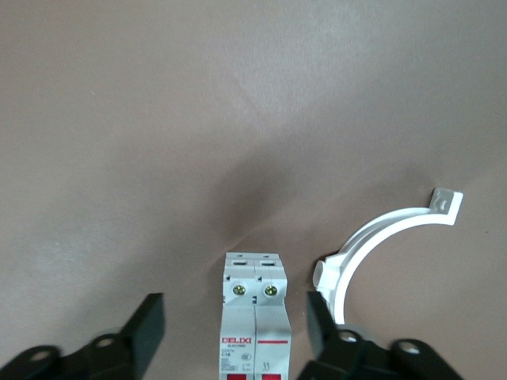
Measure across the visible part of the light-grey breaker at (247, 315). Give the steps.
True size ≈ 3.4 cm
Endpoints: (221, 315), (287, 317)
Apparent size = √((287 − 221)² + (317 − 315)²) = 66 px
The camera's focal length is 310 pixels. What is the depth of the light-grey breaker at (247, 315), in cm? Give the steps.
Depth = focal length × true size ÷ apparent size = 310 × 3.4 ÷ 66 = 16.0 cm
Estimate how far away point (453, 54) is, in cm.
19.2
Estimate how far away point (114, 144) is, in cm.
19.2
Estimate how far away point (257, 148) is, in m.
0.20
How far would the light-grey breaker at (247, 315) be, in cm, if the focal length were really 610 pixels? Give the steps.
Depth = focal length × true size ÷ apparent size = 610 × 3.4 ÷ 66 = 31.4 cm
